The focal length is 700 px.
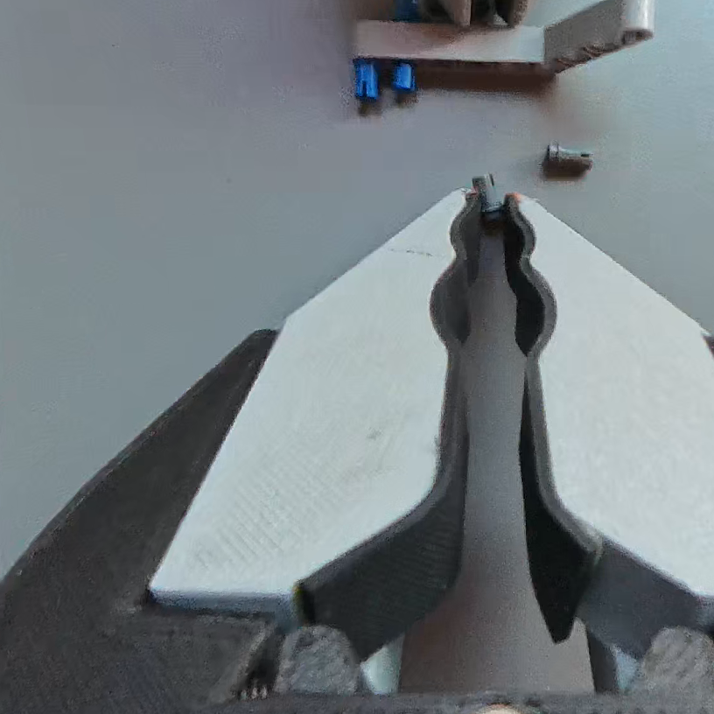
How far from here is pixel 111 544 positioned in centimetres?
7.7

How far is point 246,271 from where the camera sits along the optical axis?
0.16 metres

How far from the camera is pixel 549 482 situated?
0.07m

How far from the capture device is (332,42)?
0.16 meters

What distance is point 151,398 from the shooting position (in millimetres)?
166

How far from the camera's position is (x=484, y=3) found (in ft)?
0.47

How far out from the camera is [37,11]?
0.554 ft

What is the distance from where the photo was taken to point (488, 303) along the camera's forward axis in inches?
5.91
